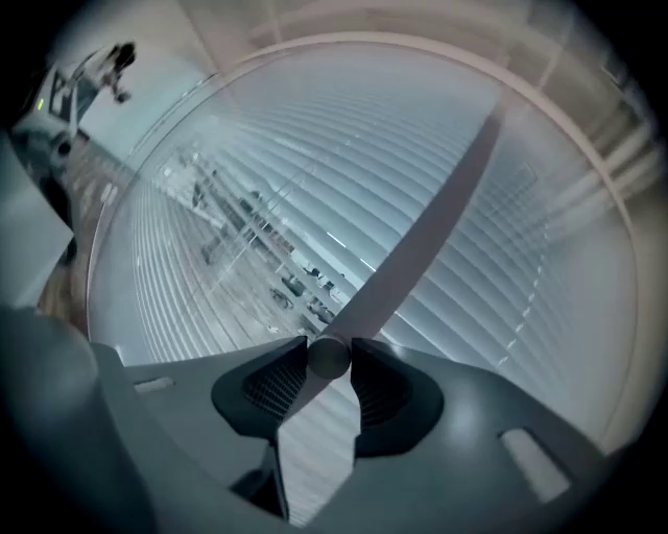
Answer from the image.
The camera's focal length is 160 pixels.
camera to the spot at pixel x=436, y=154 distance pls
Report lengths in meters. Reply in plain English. 0.178 metres, roughly.
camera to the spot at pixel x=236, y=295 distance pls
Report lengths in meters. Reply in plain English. 0.178 metres, roughly.
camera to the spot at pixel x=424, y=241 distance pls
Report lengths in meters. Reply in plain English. 0.128 metres, roughly.
